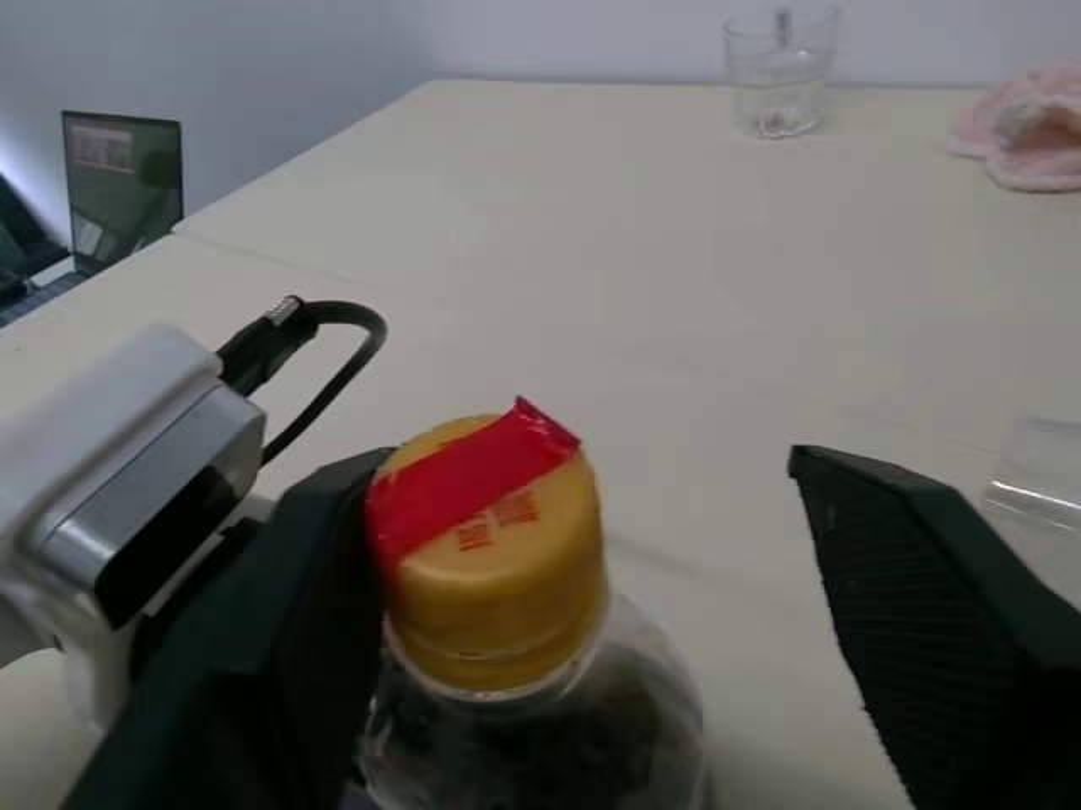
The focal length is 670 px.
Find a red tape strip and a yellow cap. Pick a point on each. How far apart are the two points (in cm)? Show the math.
Red tape strip: pixel (456, 481), depth ≈ 8.0 cm
Yellow cap: pixel (497, 599), depth ≈ 7.4 cm
Offset in the image plane ≈ 1.4 cm
Depth offset = 8.0 − 7.4 = 0.6 cm
Straight-line distance = √(offset in the image plane² + depth offset²) = √(1.4² + 0.6²) = 1.5 cm
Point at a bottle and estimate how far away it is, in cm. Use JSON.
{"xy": [531, 692], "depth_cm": 8.6}
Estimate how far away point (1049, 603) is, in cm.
6.1
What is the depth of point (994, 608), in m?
0.061
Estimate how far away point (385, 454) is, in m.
0.094
